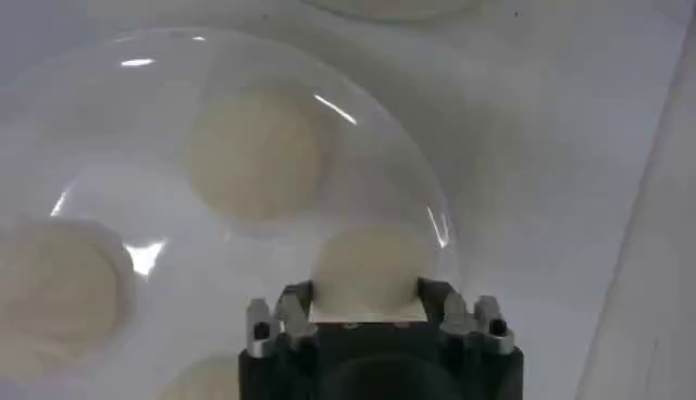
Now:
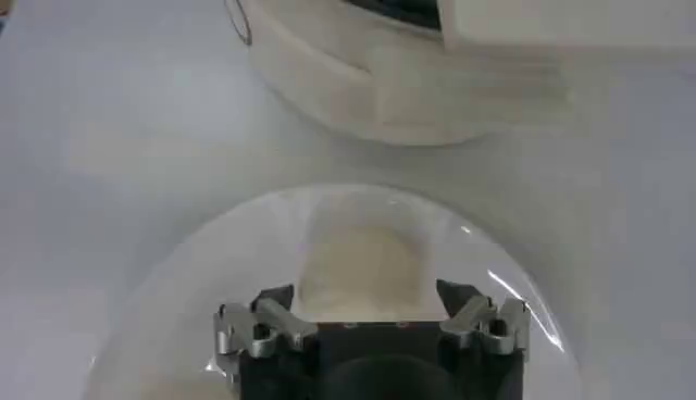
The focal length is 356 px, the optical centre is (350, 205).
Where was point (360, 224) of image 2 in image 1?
[264, 86]
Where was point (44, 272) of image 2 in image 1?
out of view
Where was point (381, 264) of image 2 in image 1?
[281, 136]
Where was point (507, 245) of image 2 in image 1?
[424, 143]
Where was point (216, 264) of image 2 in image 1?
[86, 101]
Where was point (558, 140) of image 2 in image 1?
[507, 43]
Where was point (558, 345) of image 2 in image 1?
[446, 247]
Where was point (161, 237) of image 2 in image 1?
[21, 59]
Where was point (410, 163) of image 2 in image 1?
[338, 32]
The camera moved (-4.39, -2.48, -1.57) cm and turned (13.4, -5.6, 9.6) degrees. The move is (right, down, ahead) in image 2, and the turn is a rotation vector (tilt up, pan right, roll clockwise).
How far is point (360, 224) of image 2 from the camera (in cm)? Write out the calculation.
Match in image 1: (264, 86)
Lens distortion: small
Corrected for the turn = (264, 86) rotated by (-13.4, 5.6, -9.6) degrees = (292, 186)
Disparity in x = 292 - 360 = -68 px
Pixels from centre = 292 - 350 = -58 px
Depth = (focal length * move right - pixels from centre * move ahead) / disparity = (356 * (-4.39) - (-58) * (-1.57)) / (-68) = (-1562.84 - 91.06) / (-68) = -1653.9 / (-68) = 24.3 cm
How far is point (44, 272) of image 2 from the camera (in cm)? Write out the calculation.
Match in image 1: out of view, so can't triangulate
Depth by eye ~ 23.7 cm
